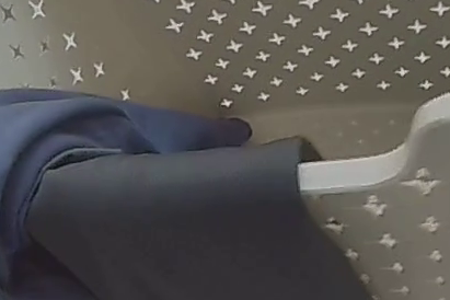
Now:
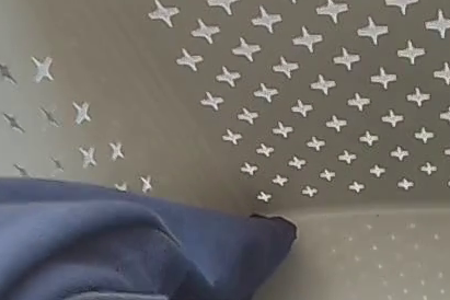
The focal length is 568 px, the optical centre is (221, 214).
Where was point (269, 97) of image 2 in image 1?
[220, 20]
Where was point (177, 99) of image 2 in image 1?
[147, 26]
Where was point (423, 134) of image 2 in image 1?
[348, 44]
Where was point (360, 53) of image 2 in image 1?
out of view
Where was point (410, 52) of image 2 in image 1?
out of view
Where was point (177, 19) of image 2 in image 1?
out of view
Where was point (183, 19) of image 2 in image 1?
out of view
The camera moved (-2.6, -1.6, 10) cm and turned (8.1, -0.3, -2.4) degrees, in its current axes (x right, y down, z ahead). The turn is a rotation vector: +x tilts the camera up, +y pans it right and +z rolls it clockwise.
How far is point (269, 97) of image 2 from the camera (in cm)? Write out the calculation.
Same point in image 1: (220, 20)
Lens distortion: too large to triangulate
Estimated depth ≈ 38.5 cm
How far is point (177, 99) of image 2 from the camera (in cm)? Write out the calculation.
Same point in image 1: (147, 26)
Lens distortion: too large to triangulate
Estimated depth ≈ 39.1 cm
